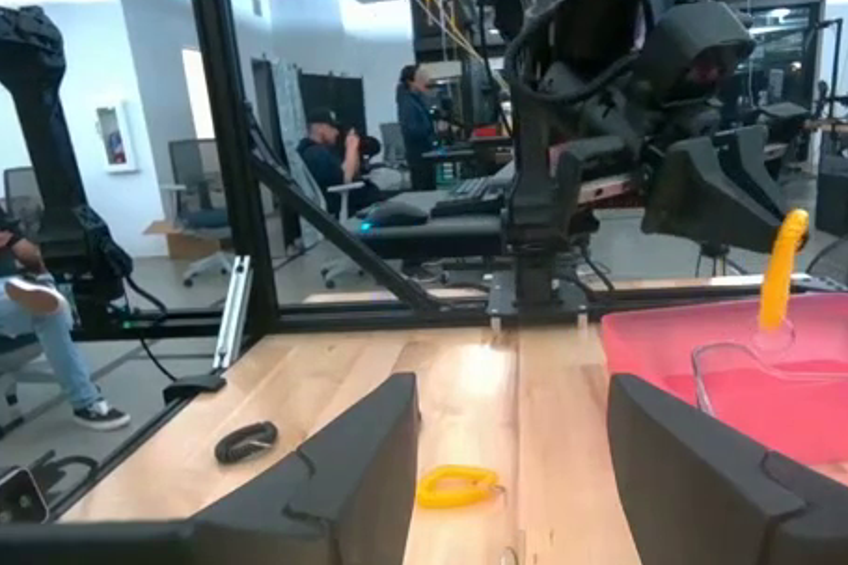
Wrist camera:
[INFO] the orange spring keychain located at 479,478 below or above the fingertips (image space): below
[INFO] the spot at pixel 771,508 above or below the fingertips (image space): below
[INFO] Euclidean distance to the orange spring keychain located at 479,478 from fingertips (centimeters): 35
